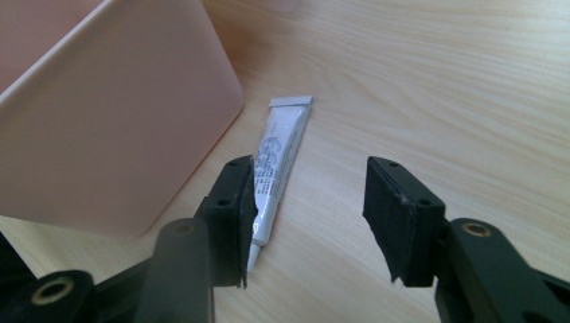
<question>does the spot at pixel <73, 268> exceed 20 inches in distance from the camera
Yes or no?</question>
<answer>No</answer>
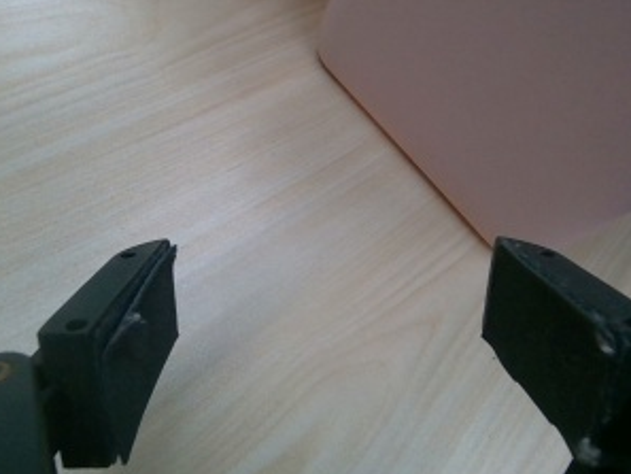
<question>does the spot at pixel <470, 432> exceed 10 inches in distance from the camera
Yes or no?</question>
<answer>No</answer>
